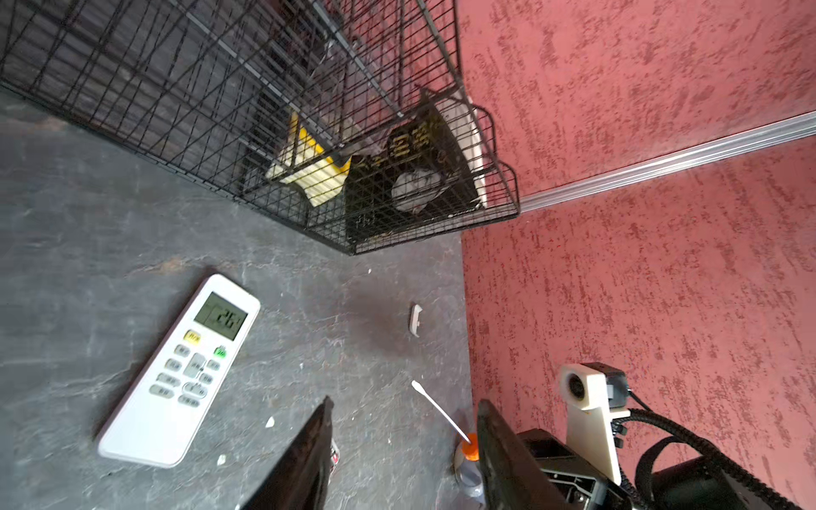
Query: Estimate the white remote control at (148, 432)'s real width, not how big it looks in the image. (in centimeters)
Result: 5.5 centimeters
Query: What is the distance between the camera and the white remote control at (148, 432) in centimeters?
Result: 19.7 centimeters
